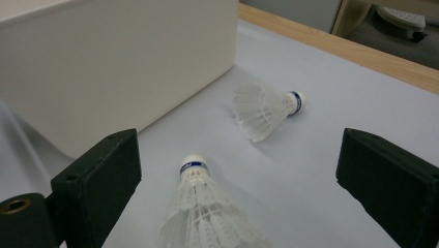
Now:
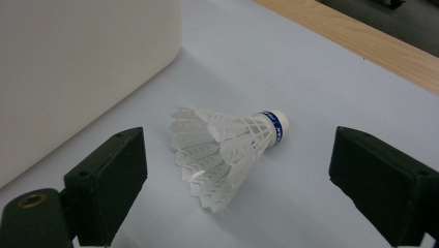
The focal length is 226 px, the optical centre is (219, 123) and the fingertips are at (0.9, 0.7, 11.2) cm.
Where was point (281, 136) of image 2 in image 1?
[300, 107]
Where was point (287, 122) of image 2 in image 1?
[305, 99]
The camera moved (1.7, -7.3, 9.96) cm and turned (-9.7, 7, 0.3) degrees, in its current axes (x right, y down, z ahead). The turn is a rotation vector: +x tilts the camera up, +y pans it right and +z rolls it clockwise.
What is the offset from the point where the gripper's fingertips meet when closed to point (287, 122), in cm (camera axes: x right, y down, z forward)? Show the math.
In image 1: (305, 99)
Lens distortion: small
Without the rotation = (305, 99) rotated by (9.7, -7, -0.3) degrees = (277, 60)
Disparity in y = 60 - 122 = -62 px
Pixels from centre = 60 - 123 = -63 px
Depth = (focal length · move down - pixels from centre · move ahead) / disparity = (226 · (-7.3) - (-63) · 9.96) / (-62) = (-1649.8 - (-627.48)) / (-62) = -1022.32 / (-62) = 16.5 cm
Right of the camera = (x - centre x) · depth / focal length = (287 - 219) · 16.5 / 226 = 5.0 cm
Down from the camera = (y - centre y) · depth / focal length = (122 - 123) · 16.5 / 226 = -0.1 cm
From the fingertips = (right, down, depth) - fingertips = (5.0, -0.1, 16.5) - (0.9, 0.7, 11.2) = (4.1, -0.8, 5.3) cm
Between the fingers? no
